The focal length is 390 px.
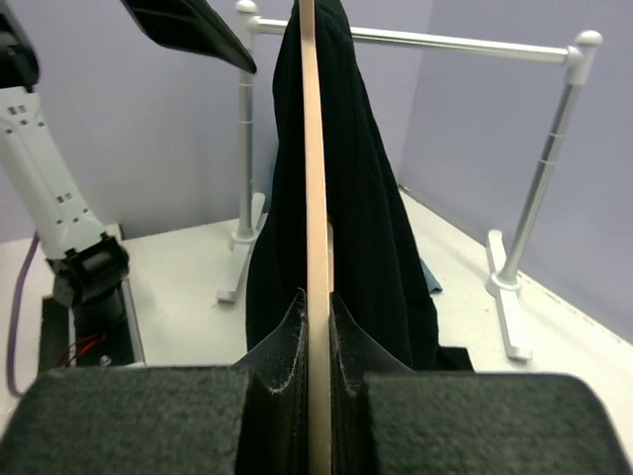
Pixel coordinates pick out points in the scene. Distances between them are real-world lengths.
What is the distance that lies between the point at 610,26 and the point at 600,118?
13.7 cm

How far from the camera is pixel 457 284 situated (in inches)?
28.97

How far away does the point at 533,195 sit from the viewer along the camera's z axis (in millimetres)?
619

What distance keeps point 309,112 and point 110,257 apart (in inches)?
17.95

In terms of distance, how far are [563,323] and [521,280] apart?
0.098 m

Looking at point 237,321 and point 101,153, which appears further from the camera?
point 101,153

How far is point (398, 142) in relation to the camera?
1.067 m

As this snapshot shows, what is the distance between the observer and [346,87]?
200 mm

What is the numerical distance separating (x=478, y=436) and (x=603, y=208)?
0.789 meters

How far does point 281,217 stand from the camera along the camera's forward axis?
8.73 inches

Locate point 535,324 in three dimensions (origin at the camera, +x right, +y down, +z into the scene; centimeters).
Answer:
(35.9, 13.6, 65.6)

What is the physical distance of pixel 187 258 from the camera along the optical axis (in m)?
0.746

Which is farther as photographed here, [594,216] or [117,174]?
[117,174]

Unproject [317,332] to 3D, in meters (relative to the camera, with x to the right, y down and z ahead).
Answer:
(-0.002, 0.025, 0.111)

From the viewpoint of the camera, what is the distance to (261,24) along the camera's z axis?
0.561 metres

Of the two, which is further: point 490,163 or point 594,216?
point 490,163

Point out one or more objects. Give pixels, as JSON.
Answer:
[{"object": "hanger", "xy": [315, 148]}]

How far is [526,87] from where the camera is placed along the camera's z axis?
29.07 inches
